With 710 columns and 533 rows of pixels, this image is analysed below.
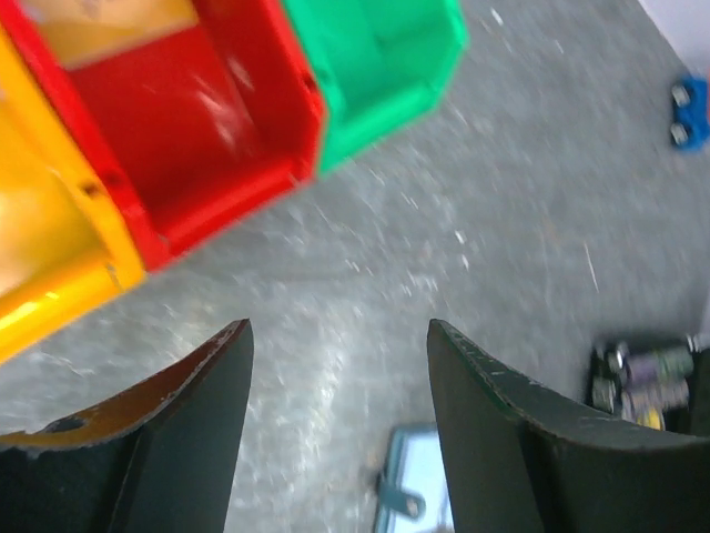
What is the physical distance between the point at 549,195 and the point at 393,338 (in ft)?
0.80

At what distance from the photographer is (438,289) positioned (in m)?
0.44

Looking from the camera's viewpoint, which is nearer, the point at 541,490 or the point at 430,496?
the point at 541,490

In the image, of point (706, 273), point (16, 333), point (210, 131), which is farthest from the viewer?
point (706, 273)

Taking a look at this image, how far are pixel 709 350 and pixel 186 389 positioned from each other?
811 millimetres

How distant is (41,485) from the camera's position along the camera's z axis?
4.8 centimetres

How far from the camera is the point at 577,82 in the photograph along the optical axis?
0.52 m

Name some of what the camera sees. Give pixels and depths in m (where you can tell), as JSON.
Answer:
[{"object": "tan card", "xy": [107, 13]}, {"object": "bins", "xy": [229, 139], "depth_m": 0.310}]

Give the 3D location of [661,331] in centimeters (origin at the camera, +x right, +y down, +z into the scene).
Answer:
(45.2, 9.6, 71.1)

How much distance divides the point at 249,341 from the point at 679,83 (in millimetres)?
723

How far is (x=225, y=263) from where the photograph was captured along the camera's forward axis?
1.058ft

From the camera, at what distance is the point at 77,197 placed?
0.20 meters

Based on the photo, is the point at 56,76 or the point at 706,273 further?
the point at 706,273

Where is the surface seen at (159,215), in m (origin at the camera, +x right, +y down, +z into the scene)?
(-0.108, -0.028, 0.264)

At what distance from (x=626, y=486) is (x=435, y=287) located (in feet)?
1.28

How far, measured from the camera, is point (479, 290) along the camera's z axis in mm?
471

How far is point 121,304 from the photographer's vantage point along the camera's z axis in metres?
0.29

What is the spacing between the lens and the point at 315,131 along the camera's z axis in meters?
0.27
